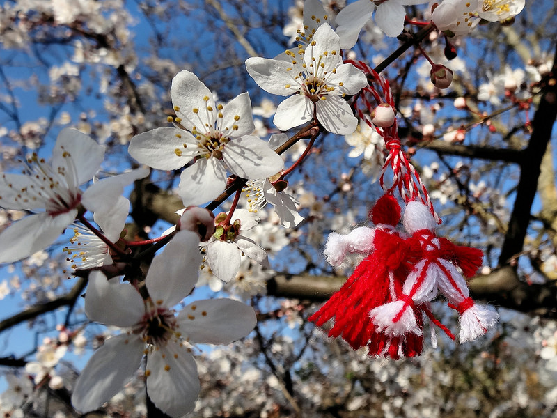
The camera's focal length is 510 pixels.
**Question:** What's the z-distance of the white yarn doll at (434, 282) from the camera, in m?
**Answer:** 0.090m

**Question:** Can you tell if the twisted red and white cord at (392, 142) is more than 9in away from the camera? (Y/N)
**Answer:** N

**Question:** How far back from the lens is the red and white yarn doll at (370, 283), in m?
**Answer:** 0.095m

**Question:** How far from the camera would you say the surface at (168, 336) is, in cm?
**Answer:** 9.8cm

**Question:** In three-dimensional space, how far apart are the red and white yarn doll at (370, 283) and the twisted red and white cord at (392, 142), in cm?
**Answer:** 3.2cm

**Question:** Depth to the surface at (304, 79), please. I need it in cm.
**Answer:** 11.9cm

